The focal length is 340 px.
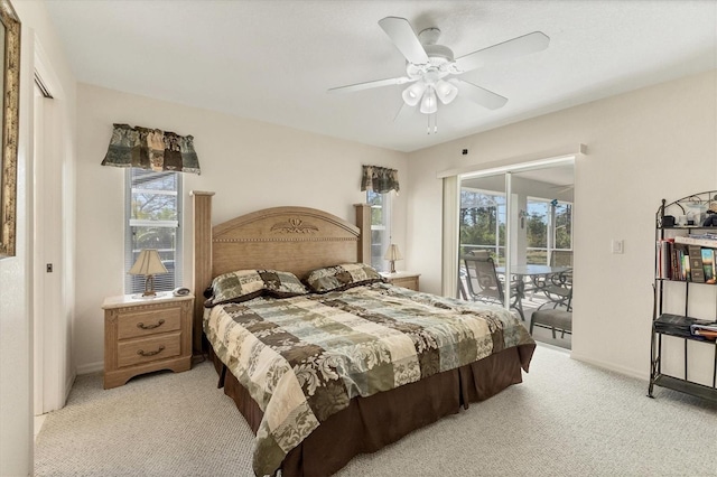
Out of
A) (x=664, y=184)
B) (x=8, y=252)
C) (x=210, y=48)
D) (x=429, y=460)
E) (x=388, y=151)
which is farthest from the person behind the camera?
(x=388, y=151)

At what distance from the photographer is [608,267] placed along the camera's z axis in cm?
315

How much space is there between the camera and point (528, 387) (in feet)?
9.16

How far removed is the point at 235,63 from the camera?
8.43 ft

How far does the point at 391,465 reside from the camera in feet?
6.13

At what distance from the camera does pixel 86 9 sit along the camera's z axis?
1991mm

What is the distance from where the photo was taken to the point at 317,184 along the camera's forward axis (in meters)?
4.36

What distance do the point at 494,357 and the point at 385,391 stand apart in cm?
111

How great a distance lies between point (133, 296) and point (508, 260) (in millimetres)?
4054

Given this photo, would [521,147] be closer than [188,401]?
No

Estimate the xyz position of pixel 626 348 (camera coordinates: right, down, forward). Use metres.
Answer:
(2.42, 1.00, 3.04)

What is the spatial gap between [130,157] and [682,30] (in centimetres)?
426

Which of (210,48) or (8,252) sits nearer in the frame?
(8,252)

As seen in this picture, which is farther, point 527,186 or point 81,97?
point 527,186

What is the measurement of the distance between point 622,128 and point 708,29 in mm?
1035

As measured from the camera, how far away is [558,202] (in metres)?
3.69

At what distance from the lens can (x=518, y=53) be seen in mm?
1836

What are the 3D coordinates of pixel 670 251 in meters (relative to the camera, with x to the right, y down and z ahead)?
(2.44, 0.10, 2.64)

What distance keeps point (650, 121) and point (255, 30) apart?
3.27 meters

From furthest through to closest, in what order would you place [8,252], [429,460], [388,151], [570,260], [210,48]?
[388,151]
[570,260]
[210,48]
[429,460]
[8,252]

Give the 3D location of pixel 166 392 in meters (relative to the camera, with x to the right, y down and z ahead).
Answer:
(-1.51, 1.21, 2.65)

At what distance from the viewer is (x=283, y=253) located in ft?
12.8

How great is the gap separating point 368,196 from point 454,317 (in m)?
2.65
